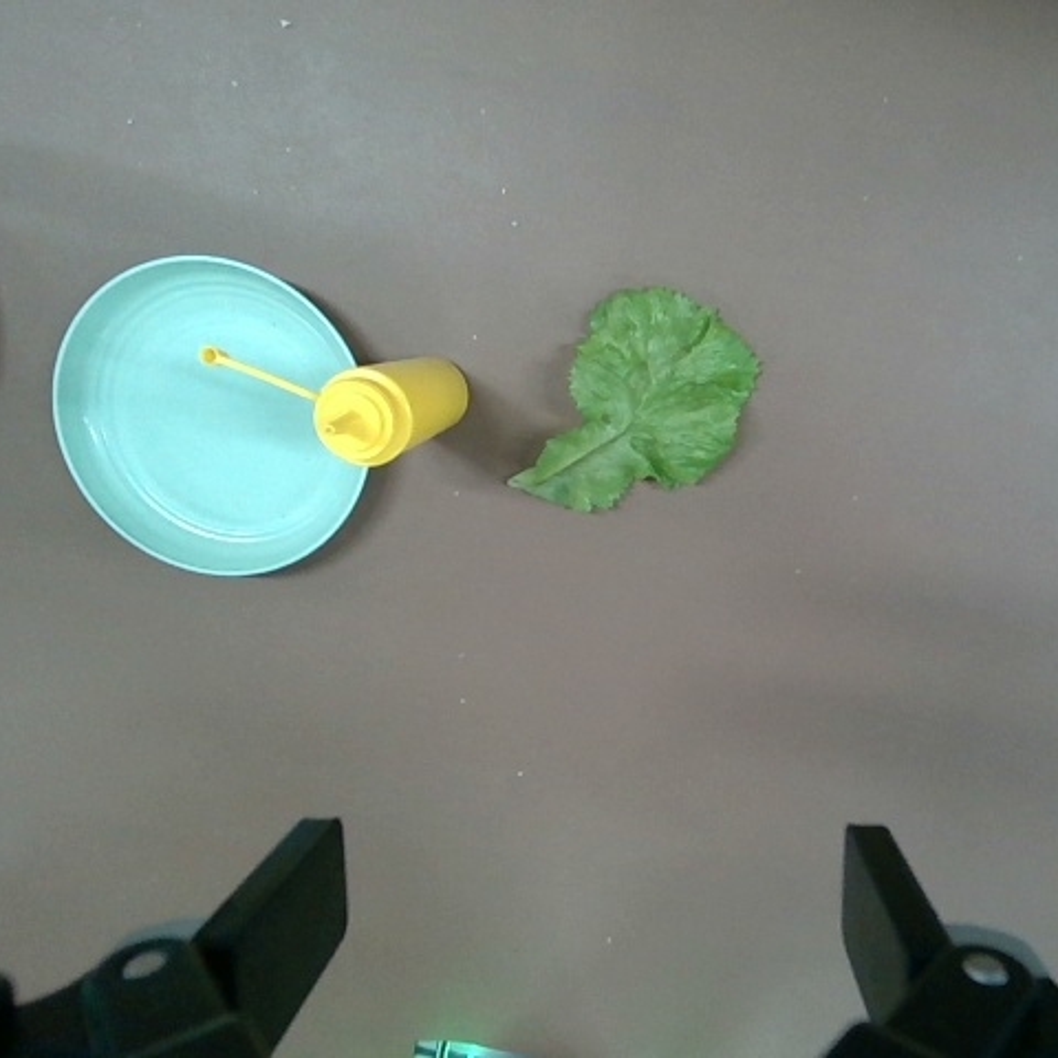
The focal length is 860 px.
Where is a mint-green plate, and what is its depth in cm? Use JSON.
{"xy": [203, 463], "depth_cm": 55.1}
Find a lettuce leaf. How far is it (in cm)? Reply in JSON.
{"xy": [664, 375], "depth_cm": 53.4}
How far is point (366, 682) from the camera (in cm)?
59.4
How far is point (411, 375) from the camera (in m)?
0.443
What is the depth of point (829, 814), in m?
0.613
